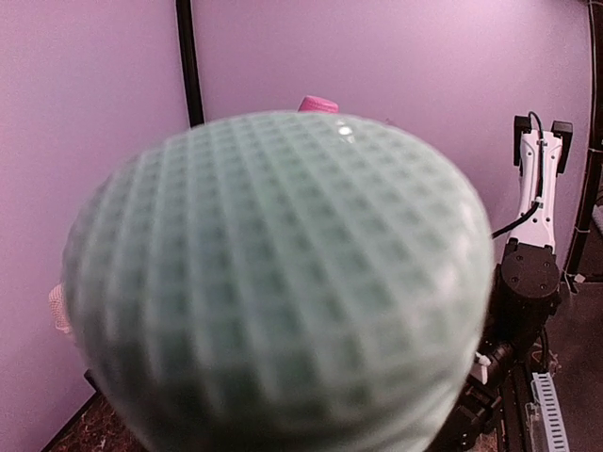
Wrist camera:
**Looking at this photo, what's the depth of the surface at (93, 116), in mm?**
Approximately 515mm.

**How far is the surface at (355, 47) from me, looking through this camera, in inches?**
I'd estimate 25.0in.

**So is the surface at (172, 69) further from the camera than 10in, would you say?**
yep

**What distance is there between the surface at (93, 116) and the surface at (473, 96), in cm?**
About 78.3cm apart.

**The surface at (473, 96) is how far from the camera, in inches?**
Depth: 23.3in.

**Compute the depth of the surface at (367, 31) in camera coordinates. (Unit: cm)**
61.0cm.

